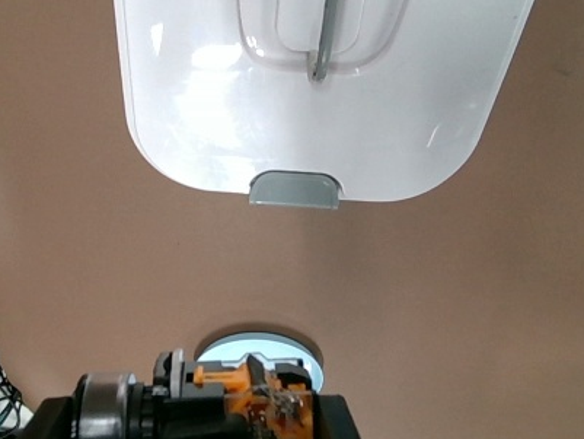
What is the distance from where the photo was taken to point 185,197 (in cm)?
60.9

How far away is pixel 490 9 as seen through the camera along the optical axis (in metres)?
0.330

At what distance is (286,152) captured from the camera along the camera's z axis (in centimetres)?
38.4

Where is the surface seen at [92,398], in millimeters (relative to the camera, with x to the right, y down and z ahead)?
(-52, 46, 141)

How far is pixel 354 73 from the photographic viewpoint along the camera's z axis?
0.350 metres

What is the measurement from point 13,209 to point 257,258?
0.287 m

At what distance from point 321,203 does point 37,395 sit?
2.259 ft

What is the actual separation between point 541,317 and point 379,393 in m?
0.256

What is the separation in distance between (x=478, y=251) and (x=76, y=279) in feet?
1.596

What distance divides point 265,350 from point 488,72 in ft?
1.721

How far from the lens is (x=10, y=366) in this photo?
2.657ft

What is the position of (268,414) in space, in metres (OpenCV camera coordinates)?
(-0.006, 0.050, 0.146)

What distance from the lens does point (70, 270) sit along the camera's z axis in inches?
26.70

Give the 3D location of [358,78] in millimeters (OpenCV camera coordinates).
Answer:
(40, -87, 352)

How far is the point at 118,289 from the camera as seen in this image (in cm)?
70.3

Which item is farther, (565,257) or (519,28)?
(565,257)

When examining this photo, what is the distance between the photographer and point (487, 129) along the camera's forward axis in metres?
0.564

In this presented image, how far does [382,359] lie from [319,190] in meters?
0.476

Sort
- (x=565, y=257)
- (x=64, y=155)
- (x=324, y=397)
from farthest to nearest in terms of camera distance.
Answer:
(x=565, y=257) > (x=64, y=155) > (x=324, y=397)

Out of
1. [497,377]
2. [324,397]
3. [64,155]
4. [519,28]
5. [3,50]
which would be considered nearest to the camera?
[324,397]

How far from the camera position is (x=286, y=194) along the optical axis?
40.3 cm

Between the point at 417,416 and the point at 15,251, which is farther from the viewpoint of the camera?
the point at 417,416

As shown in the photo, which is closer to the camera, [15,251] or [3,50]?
[3,50]
